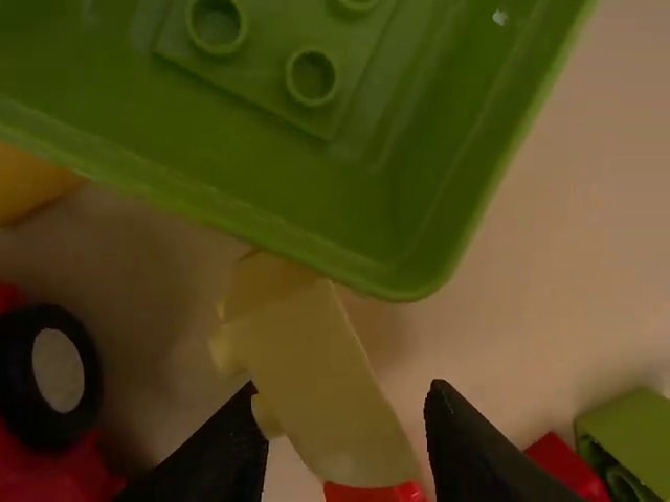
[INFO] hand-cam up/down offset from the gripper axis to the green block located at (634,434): down: 3.0 centimetres
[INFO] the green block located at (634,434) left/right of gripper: right
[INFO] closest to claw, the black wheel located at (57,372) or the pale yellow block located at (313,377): the pale yellow block
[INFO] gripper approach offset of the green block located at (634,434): 1.6 centimetres
